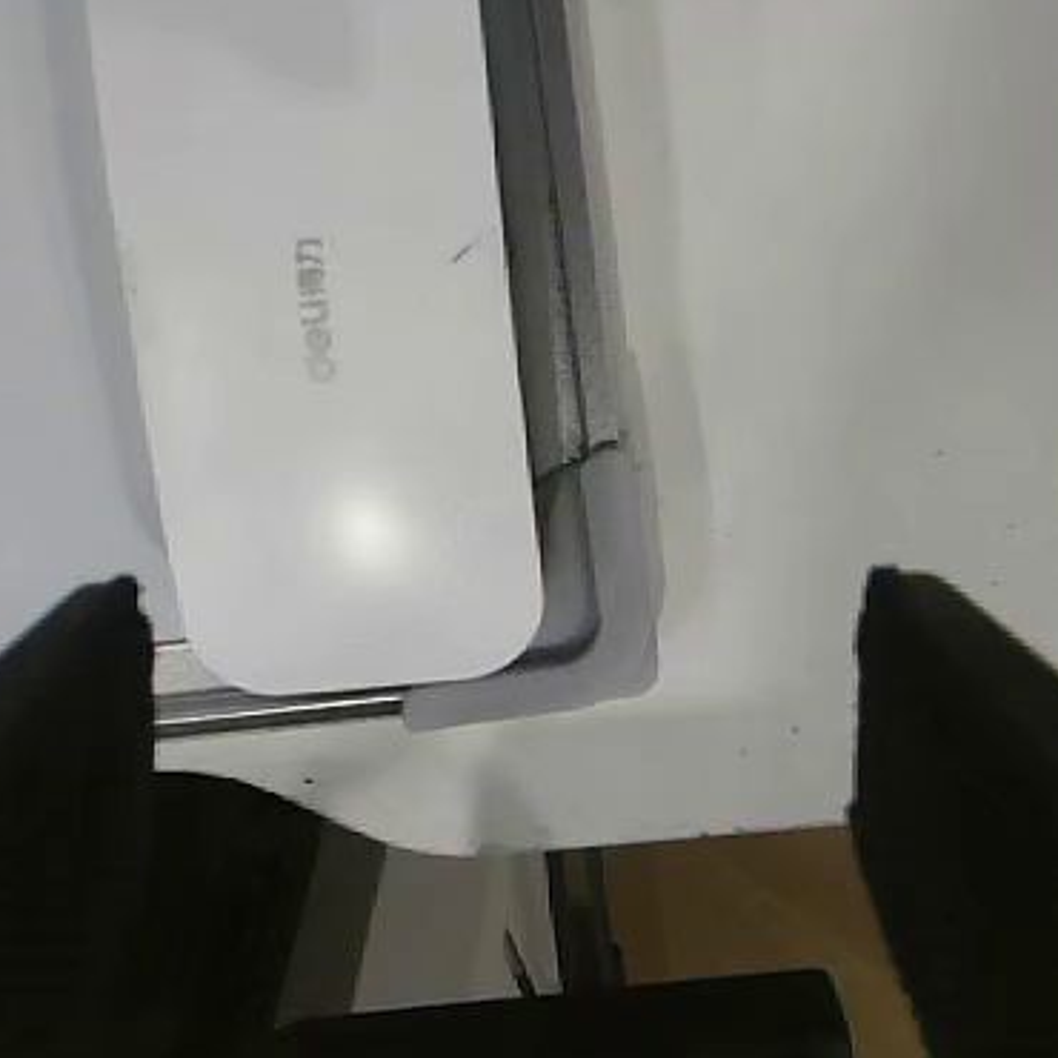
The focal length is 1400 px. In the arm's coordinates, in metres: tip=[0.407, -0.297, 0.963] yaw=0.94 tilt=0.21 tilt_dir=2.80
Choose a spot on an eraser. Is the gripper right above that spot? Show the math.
Eraser: pixel (318, 281)
Where the gripper would land: (524, 386)
Error right in the picture ≈ -0.033 m
Error up in the picture ≈ 0.017 m
Picture right, in the arm's axes = (cos(yaw), sin(yaw)) = (cos(0.94), sin(0.94)) = (0.590, 0.808)
Picture up, in the arm's axes = (-sin(yaw), cos(yaw)) = (-0.808, 0.590)
Move = error right * picture right + error up * picture up = -0.033 * (0.590, 0.808) + 0.017 * (-0.808, 0.590) = (-0.033, -0.017) m
New position = tip + move = (0.407, -0.297) + (-0.033, -0.017) = (0.374, -0.314) m
Distance to move = sqrt((-0.033)^2 + (-0.017)^2) = 0.037 m
Lined up (within 0.02 m)? 0.037 >= 0.02, so no
